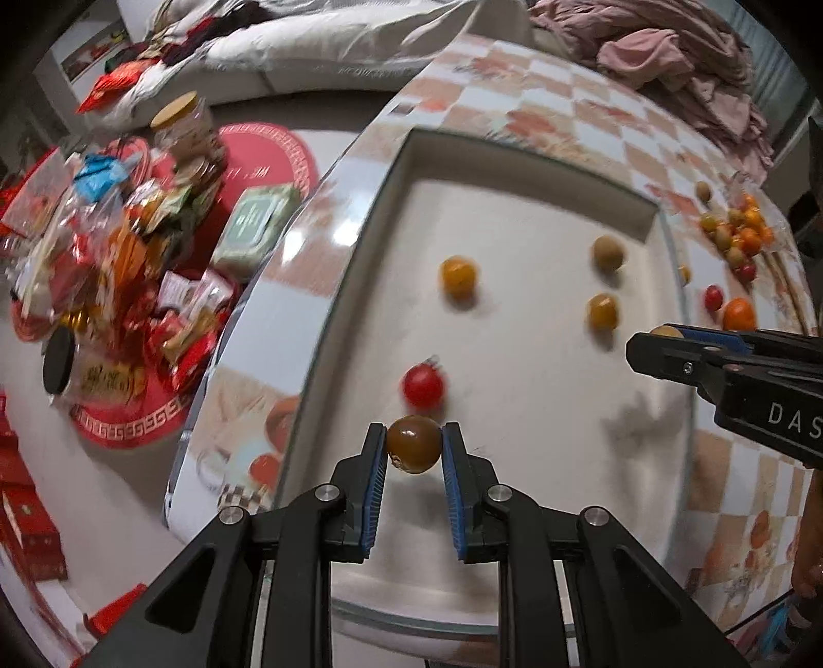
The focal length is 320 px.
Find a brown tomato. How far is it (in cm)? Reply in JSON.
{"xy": [414, 451], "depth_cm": 11.1}
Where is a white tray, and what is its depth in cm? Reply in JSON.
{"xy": [591, 467], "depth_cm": 15.0}
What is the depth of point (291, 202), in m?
0.388
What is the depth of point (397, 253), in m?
0.190
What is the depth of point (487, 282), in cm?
18.4
